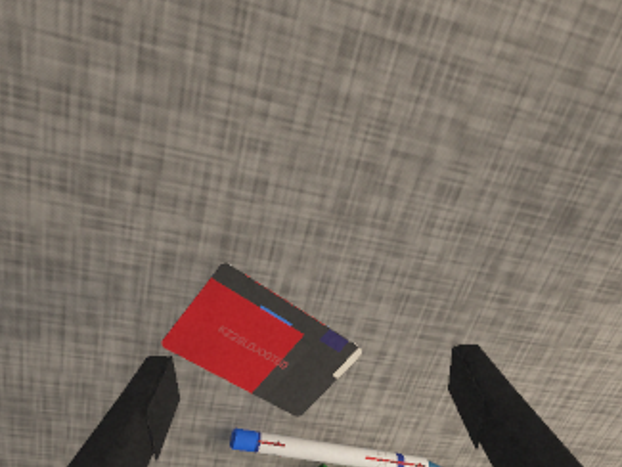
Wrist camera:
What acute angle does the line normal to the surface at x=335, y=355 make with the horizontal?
90°
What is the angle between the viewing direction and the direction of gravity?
23°
